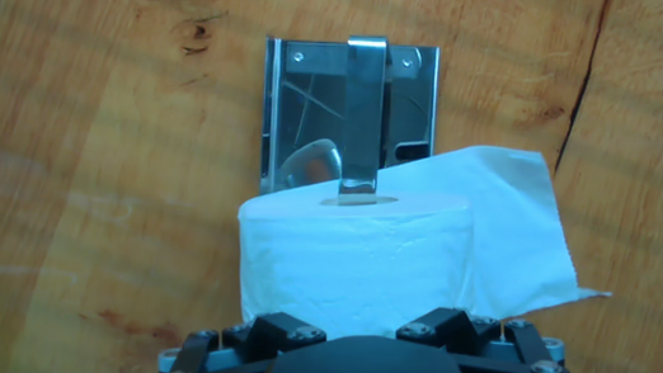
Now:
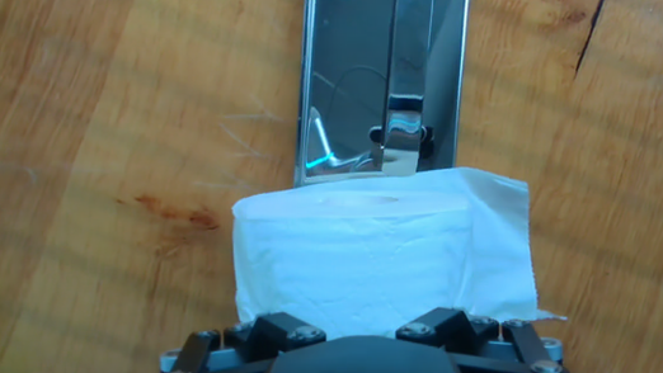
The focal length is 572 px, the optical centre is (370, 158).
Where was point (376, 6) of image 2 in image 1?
[340, 112]
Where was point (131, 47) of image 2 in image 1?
[93, 160]
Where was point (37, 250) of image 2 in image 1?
[4, 367]
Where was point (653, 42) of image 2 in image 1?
[639, 136]
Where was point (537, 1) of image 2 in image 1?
[511, 98]
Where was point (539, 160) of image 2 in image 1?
hidden
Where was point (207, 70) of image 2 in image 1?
[170, 180]
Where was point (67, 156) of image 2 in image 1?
[31, 272]
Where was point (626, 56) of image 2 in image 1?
[610, 152]
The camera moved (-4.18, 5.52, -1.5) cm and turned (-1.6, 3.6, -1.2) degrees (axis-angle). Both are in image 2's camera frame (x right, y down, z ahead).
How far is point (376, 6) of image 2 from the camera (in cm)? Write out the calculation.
Same point in image 1: (340, 112)
Lens distortion: small
With the camera's turn undone = (340, 112) rotated by (1.6, -3.6, 1.2) degrees = (305, 95)
Disparity in y = 95 - 6 = 89 px
Pixels from centre = 95 - 158 = -63 px
Depth = (focal length × move down - pixels from centre × move ahead) / disparity = (572 × 5.52 - (-63) × (-1.5)) / 89 = (3157.44 - 94.5) / 89 = 3062.94 / 89 = 34.4 cm
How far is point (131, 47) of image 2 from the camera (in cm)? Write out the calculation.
Same point in image 1: (93, 160)
Lens distortion: small
With the camera's turn undone = (93, 160) rotated by (1.6, -3.6, 1.2) degrees = (47, 137)
Disparity in y = 137 - 47 = 90 px
Pixels from centre = 137 - 158 = -21 px
Depth = (focal length × move down - pixels from centre × move ahead) / disparity = (572 × 5.52 - (-21) × (-1.5)) / 90 = (3157.44 - 31.5) / 90 = 3125.94 / 90 = 34.7 cm
